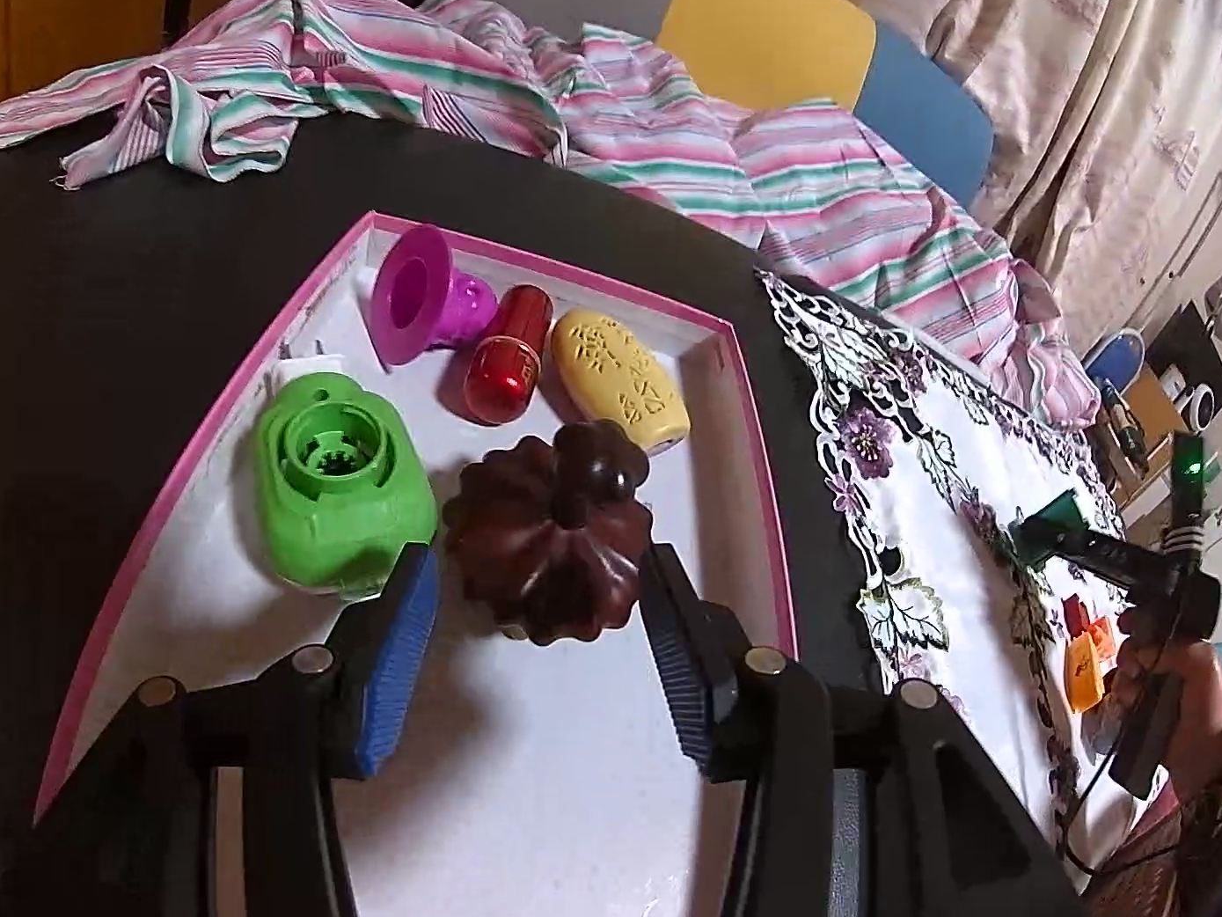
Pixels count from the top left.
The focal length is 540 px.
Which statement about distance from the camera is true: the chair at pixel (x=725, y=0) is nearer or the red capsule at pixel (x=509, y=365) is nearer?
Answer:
the red capsule is nearer
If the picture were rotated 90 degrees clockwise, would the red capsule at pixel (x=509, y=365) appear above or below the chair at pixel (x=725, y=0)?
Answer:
above
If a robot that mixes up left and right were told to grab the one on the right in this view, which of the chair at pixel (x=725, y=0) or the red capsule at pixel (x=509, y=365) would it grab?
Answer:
the red capsule
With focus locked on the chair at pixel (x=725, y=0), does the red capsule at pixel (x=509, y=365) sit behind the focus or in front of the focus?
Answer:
in front of the focus
